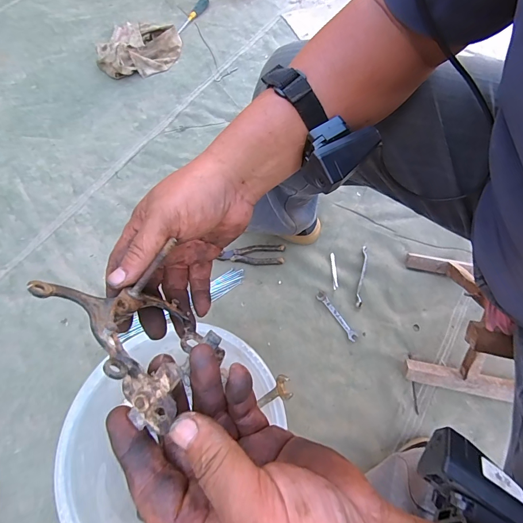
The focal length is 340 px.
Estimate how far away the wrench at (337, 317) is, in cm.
72.0
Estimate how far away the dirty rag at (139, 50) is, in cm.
110.4
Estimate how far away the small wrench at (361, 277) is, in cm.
75.8
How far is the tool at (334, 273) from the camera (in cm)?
76.8
